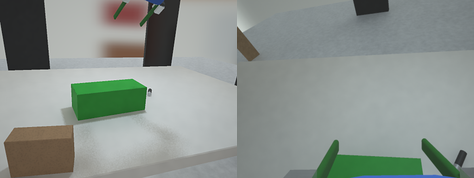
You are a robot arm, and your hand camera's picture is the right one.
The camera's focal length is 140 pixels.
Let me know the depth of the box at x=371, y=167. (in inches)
approx. 11.5 inches

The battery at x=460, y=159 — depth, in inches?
approx. 12.1 inches

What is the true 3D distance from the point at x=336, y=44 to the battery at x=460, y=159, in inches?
approx. 88.6 inches

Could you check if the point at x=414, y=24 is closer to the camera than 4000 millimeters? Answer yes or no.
yes

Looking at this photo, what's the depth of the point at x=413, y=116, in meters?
approx. 0.423 meters

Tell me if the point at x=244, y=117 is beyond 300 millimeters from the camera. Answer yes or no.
yes

